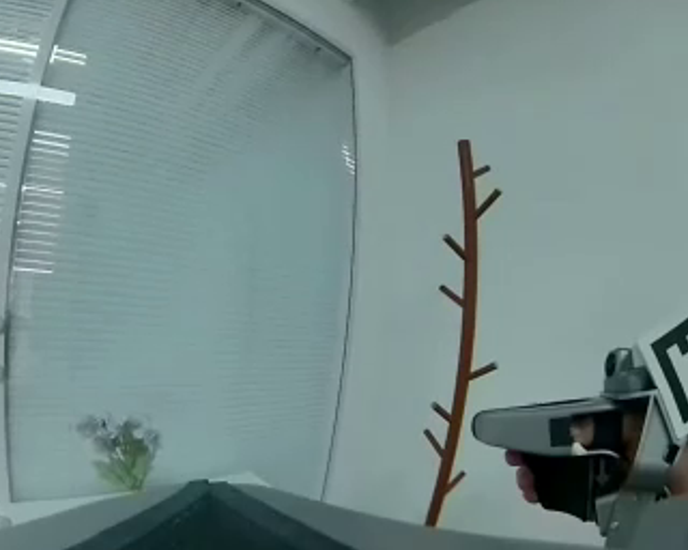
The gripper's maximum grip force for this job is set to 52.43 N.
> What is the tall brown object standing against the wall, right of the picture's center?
It is a wooden coat rack shaped like a tree, with short pegs sticking out.
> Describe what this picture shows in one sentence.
A gripper camera looks across a room with a pale wall, a glass panel with blinds, a brown branch-like rack, a bunch of flowers and a hand holding a gripper device on the right.
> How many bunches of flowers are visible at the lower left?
One bunch
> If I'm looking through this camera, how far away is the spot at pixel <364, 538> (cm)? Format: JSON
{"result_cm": 6.8}
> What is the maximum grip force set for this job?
52.43 N
